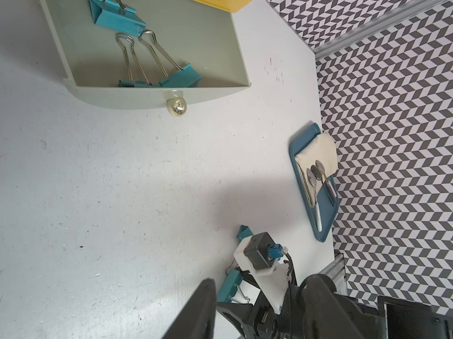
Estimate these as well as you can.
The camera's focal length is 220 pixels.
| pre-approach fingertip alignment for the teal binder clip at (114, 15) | Left 155 mm / up 114 mm |
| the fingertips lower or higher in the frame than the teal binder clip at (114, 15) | Lower |
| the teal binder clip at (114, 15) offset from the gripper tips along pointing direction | 229 mm |
